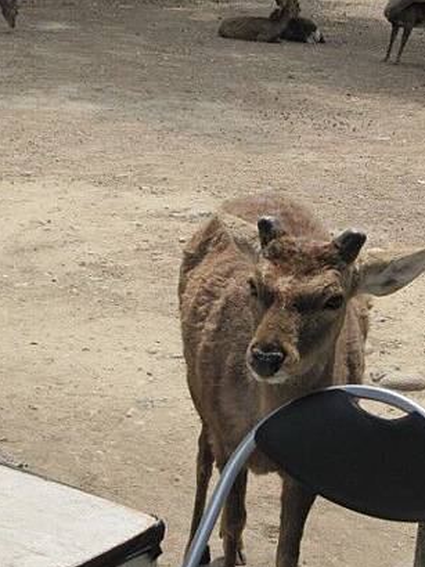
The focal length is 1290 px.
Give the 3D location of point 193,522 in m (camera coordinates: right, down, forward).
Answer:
(-0.07, 0.91, 4.90)

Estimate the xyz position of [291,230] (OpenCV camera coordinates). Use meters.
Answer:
(0.27, -0.18, 4.42)

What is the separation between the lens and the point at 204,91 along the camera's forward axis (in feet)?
46.9

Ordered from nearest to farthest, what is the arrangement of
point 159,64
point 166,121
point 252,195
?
point 252,195 < point 166,121 < point 159,64

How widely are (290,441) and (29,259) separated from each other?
5051 millimetres

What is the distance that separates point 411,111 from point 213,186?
4.66 m

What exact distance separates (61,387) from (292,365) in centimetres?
294

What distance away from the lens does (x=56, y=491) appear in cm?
376

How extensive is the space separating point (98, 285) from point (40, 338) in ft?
2.91

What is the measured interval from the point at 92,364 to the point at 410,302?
2073 millimetres

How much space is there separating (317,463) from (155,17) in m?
18.9

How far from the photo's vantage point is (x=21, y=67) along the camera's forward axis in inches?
599

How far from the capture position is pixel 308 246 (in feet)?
12.2

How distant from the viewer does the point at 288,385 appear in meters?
3.82

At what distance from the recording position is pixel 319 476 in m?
3.10

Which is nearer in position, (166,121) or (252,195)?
(252,195)

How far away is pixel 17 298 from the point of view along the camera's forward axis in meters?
7.36

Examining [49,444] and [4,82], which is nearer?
[49,444]

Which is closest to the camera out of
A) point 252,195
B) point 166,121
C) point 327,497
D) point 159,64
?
point 327,497

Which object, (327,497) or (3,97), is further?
(3,97)

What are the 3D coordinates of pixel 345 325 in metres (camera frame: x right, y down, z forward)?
(0.44, 0.14, 4.28)

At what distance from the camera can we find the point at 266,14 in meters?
23.0

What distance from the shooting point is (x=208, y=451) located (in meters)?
4.89
